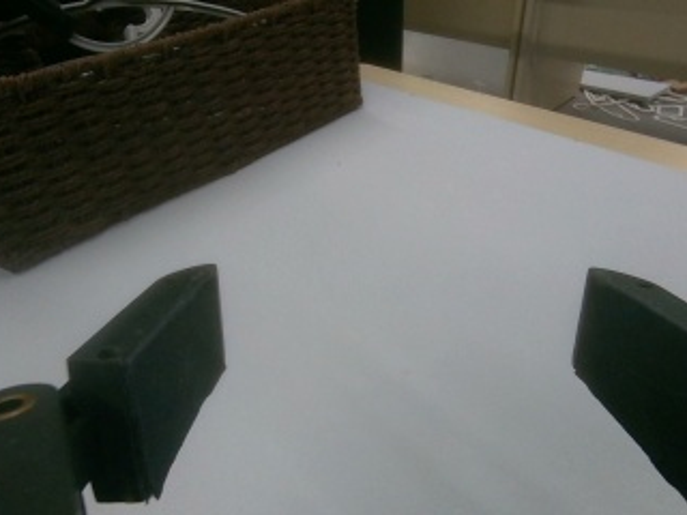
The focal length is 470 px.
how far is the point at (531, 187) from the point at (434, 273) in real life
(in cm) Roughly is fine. About 13 cm.
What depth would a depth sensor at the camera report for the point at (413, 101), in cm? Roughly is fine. About 53 cm.
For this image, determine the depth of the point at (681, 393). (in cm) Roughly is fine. About 7 cm.
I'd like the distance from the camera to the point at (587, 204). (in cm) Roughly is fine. About 35 cm.
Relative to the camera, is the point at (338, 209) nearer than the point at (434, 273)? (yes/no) No.
